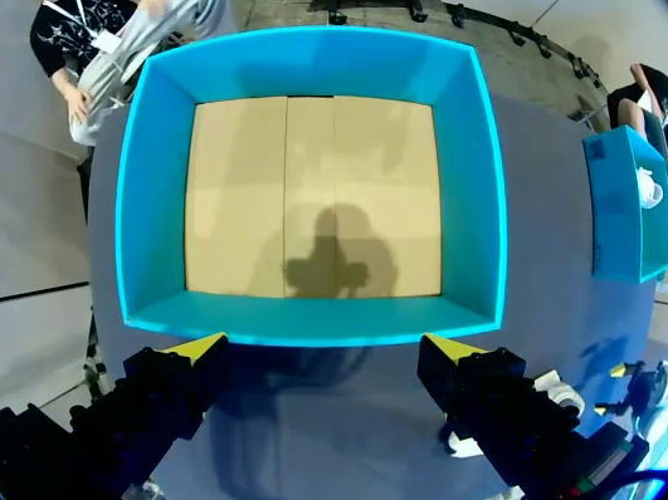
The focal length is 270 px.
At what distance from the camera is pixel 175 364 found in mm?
65

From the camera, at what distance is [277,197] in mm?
334

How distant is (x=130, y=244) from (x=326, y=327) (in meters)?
0.214

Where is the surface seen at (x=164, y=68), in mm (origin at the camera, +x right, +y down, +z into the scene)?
(-202, -214, 212)

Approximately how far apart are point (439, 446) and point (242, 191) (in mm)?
552

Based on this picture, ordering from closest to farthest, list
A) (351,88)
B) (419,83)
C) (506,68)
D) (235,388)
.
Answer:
1. (419,83)
2. (351,88)
3. (235,388)
4. (506,68)

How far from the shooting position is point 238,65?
0.243 m

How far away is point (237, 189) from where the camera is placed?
33.0cm

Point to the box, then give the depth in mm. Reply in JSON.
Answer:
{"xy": [308, 319], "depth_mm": 255}

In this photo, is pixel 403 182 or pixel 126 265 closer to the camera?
pixel 126 265

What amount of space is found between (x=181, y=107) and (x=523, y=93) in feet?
5.860

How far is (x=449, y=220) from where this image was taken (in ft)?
1.043

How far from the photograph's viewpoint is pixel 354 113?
1.086 feet

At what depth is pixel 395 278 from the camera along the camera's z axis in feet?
1.131

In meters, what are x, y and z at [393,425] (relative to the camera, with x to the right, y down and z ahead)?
(0.099, 0.289, 0.361)

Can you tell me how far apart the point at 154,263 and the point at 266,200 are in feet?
0.537

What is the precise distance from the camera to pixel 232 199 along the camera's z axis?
0.331 meters

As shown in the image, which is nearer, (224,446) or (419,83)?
(419,83)
